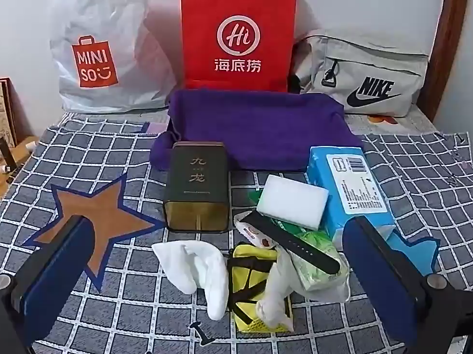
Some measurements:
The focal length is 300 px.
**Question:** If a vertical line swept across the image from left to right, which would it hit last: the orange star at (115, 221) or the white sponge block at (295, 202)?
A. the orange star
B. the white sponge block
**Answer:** B

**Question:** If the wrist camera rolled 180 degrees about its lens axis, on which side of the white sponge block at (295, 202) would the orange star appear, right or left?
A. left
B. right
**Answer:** B

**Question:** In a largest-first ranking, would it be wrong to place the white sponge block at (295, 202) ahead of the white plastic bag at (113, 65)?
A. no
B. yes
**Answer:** B

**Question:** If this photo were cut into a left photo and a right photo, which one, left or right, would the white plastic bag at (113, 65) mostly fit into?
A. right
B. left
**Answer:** B

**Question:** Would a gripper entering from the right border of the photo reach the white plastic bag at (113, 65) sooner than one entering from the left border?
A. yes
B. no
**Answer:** B

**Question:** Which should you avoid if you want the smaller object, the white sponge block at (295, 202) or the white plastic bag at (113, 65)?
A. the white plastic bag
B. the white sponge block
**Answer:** A

